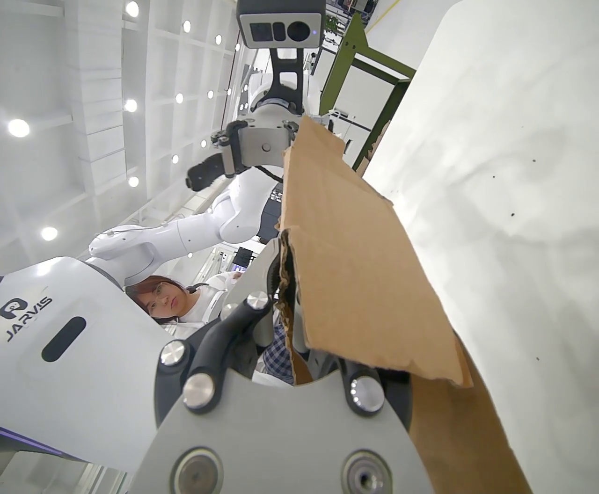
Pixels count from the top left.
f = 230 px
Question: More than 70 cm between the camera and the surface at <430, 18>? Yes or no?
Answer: yes

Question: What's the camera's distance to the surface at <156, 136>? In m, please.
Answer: 4.324 m

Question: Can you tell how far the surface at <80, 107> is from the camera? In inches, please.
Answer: 115.4 in

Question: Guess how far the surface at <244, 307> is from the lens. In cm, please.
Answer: 8.0 cm

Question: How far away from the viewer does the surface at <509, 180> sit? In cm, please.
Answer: 20.3 cm

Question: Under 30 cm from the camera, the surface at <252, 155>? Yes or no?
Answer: yes

